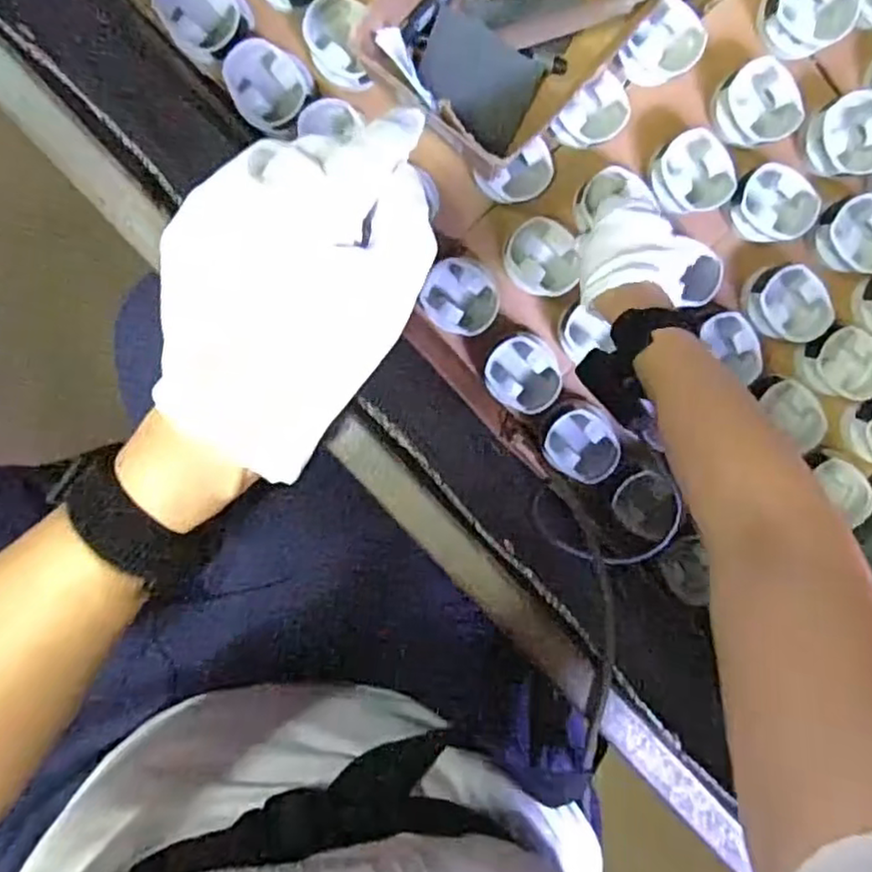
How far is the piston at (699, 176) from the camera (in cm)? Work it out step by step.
Opposite edges: (649, 171), (735, 171)
True span ≈ 8.6 cm
Span in pixels = 735 − 649 = 86 px
Focal length ≈ 670 px
Depth = focal length × true span ÷ span in pixels = 670 × 8.6 ÷ 86 = 67.0 cm
